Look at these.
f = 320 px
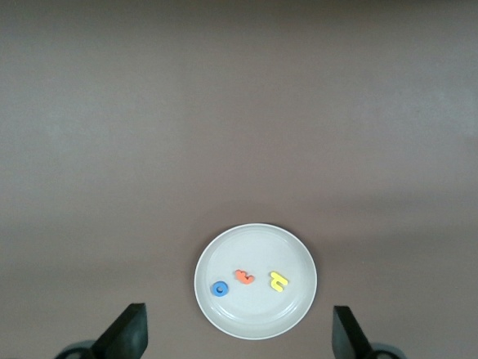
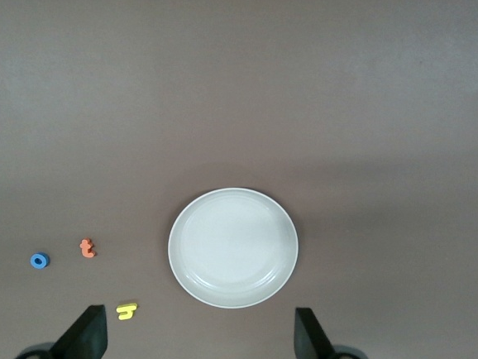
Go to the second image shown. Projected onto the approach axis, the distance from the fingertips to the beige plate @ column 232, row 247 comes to 33.8 centimetres.
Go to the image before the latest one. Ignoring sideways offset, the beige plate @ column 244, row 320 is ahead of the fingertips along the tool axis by 35.2 centimetres.
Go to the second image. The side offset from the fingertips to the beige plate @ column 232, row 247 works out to 2.7 centimetres to the right.
